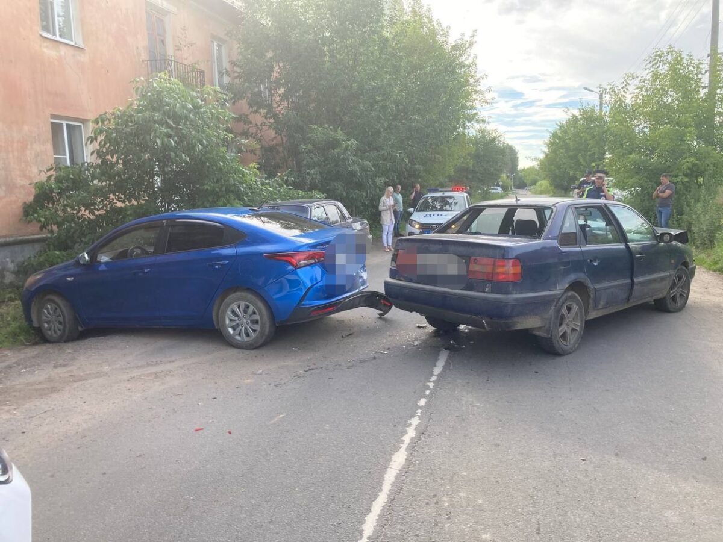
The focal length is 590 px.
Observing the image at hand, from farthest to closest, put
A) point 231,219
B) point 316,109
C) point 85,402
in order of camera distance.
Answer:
point 316,109
point 231,219
point 85,402

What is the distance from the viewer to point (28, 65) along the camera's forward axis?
36.7ft

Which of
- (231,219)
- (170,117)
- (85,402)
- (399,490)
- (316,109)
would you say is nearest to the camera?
(399,490)

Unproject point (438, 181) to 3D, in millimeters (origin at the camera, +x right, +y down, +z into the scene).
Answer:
(4392, -5076, 33281)

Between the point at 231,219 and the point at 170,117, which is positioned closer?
the point at 231,219

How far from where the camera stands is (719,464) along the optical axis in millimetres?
3686

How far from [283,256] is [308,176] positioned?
38.4 feet

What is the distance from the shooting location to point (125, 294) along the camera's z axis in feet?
22.9

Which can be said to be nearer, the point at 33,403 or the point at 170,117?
the point at 33,403

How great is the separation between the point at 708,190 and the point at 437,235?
13.4 metres

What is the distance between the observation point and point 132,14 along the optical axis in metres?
14.2

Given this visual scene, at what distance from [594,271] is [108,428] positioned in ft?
16.1

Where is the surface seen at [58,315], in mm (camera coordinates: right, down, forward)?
(-3828, 566, 7402)

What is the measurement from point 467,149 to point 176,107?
92.2ft

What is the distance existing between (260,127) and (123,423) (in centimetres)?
1611

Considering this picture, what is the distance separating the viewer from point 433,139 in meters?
20.5

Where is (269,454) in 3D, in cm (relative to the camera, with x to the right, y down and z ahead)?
(-62, 123, 395)

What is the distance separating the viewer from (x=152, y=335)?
7367 millimetres

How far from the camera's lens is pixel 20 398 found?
5.36m

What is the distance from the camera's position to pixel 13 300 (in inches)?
390

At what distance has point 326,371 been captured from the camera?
225 inches

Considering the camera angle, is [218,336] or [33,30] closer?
[218,336]

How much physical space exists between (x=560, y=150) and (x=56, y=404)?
174 ft
